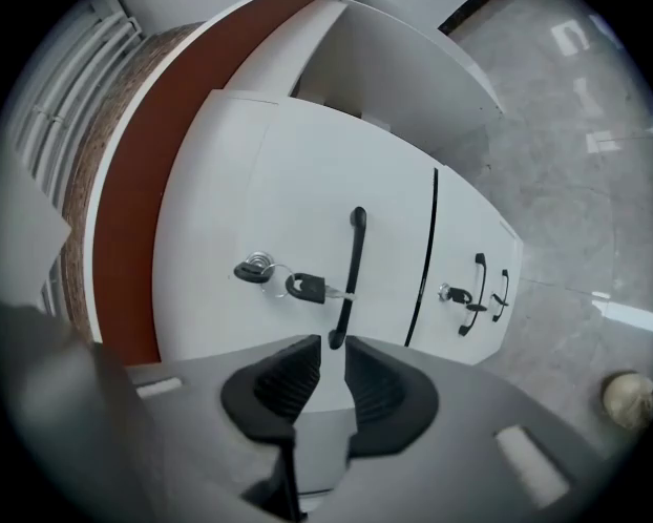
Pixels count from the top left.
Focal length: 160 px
line length the black handle at (353, 264) to the top drawer at (257, 190) - 10.7cm.
distance from pixel (328, 163) to pixel (434, 248) - 15.6cm.
farther one between the top drawer at (257, 190) and pixel (358, 164) - Pixel (358, 164).
front-most of pixel (406, 206), pixel (205, 236) - Pixel (205, 236).
farther one between the black handle at (353, 264) and pixel (434, 248) - Pixel (434, 248).
nearer of pixel (328, 163) and pixel (424, 205) - Pixel (328, 163).
